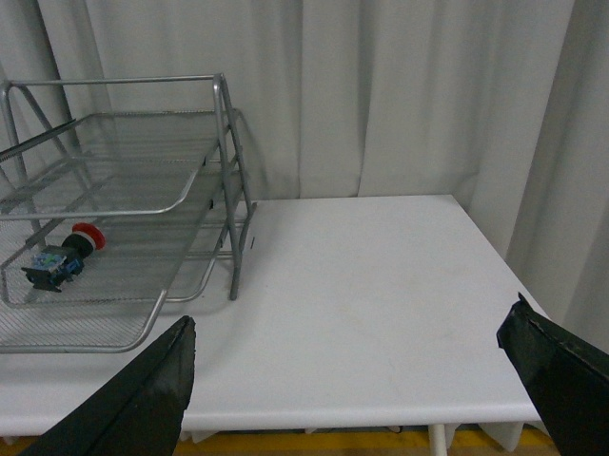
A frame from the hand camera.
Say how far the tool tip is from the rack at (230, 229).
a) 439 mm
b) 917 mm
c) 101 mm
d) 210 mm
a) 439 mm
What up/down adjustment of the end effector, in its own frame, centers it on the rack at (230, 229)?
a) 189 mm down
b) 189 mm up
a) 189 mm down
